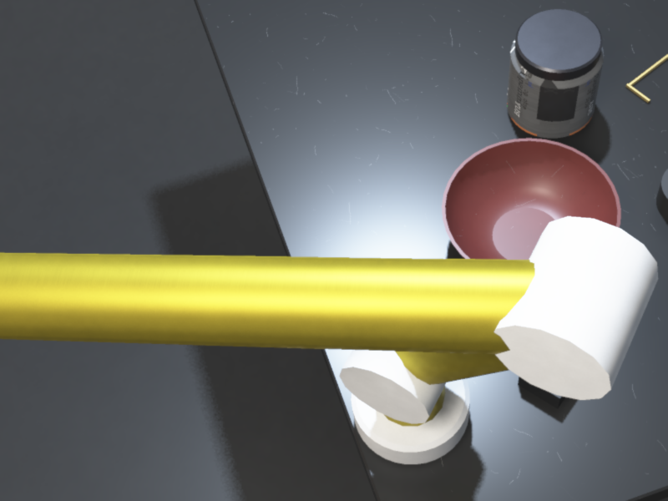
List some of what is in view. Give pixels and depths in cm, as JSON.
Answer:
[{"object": "bowl", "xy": [522, 197], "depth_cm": 98.7}, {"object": "jar", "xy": [554, 73], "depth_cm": 94.7}]

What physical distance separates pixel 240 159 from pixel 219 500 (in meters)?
0.726

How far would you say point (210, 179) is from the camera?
85.07 inches

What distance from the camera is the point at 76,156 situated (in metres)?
2.225

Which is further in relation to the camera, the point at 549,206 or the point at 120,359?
the point at 120,359

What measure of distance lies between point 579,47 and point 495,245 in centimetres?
19.6

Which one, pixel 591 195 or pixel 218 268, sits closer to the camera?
pixel 218 268

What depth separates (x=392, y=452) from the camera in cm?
84.7

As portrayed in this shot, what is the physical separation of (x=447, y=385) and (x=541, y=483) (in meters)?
0.108

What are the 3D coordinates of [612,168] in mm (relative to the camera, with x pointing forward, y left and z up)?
(1002, -266, 78)

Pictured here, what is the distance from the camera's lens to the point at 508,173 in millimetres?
984

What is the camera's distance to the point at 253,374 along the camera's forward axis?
1.917m

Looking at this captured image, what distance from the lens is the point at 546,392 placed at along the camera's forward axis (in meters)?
0.868

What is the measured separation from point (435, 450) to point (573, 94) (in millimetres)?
357

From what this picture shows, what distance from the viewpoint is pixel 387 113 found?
106.3cm

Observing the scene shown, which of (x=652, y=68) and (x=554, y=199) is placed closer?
(x=554, y=199)

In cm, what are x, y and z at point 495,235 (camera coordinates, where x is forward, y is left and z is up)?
(96.9, -14.9, 1.3)

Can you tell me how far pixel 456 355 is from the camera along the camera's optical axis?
69.2 centimetres
